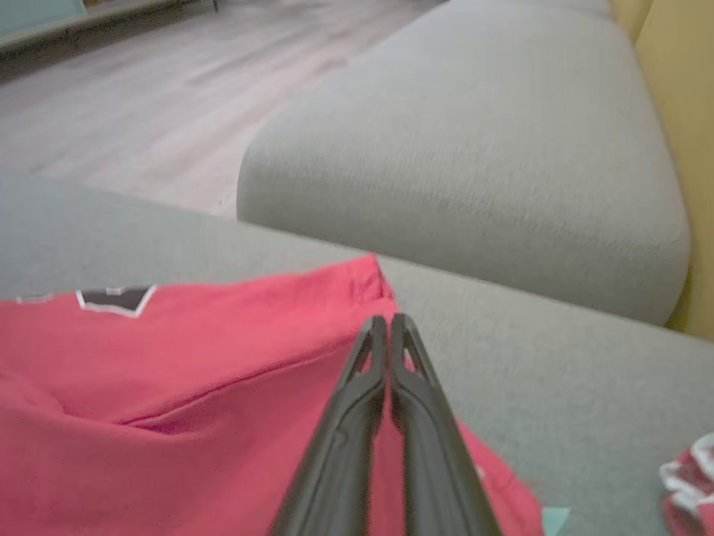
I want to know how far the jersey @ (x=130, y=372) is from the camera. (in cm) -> 17.2cm
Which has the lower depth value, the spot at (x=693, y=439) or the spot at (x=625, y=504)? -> the spot at (x=625, y=504)
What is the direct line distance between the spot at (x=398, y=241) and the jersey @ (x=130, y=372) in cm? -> 29.8cm
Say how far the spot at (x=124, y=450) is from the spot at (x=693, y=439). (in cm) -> 26.6cm
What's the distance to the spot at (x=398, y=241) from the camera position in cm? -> 41.7cm
